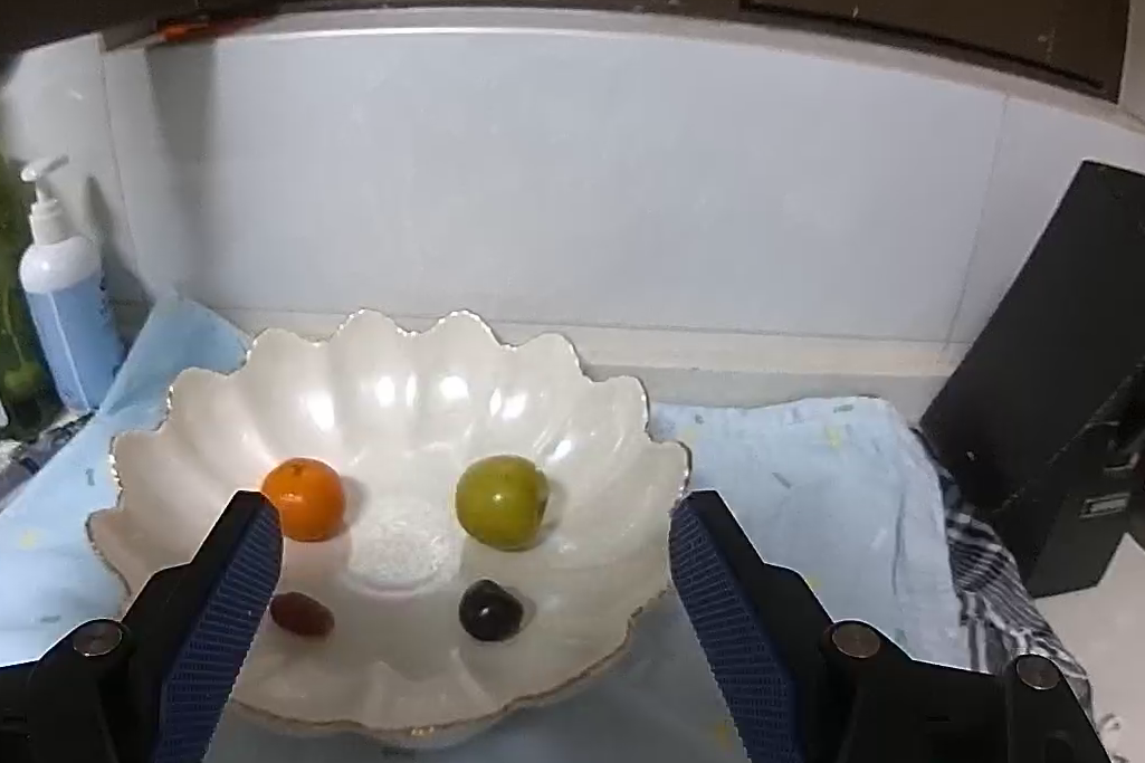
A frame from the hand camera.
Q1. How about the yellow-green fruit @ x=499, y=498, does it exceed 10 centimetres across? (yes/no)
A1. no

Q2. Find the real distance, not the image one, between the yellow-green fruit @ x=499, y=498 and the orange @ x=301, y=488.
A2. The distance is about 10.1 centimetres.

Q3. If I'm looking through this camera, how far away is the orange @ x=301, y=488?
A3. Its depth is about 33.4 centimetres.

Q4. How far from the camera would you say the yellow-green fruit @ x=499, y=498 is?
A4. It's about 32.2 centimetres away.

